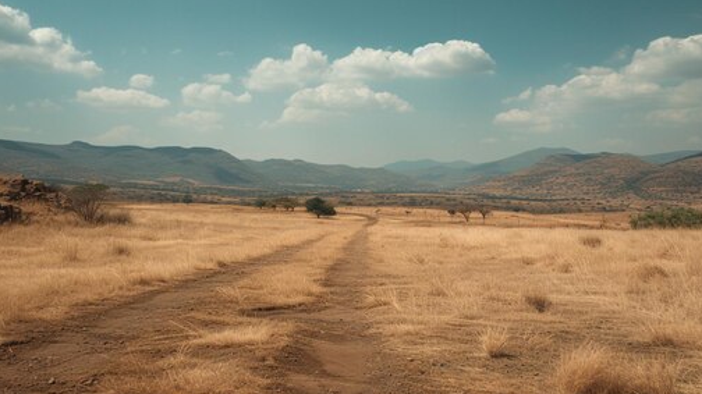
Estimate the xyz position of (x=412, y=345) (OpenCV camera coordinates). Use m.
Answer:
(0.99, 2.38, 7.69)

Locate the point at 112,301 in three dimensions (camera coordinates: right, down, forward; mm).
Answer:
(-5450, 2380, 10782)

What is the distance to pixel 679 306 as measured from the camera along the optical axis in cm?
997

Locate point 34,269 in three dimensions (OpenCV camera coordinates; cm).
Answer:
(-998, 228, 1481)

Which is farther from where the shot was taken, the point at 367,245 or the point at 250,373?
the point at 367,245

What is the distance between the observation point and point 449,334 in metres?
8.36

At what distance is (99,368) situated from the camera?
615 cm

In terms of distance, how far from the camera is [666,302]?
10644 millimetres

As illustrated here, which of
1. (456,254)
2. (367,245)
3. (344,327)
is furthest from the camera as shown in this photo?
(367,245)

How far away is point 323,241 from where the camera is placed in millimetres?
32372

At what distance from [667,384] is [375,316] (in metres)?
5.35

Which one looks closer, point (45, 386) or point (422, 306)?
point (45, 386)

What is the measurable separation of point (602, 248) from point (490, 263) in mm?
5247

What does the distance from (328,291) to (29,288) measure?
7036 millimetres

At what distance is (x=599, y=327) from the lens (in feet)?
29.3

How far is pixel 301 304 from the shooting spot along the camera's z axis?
1119 centimetres

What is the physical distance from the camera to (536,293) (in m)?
11.2

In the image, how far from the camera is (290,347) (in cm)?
725

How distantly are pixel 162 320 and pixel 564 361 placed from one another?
694 cm

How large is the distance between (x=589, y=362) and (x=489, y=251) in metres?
18.1

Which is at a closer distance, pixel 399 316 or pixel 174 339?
pixel 174 339

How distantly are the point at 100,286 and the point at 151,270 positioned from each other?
7.98 feet

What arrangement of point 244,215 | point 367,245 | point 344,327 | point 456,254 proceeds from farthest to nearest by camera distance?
point 244,215
point 367,245
point 456,254
point 344,327
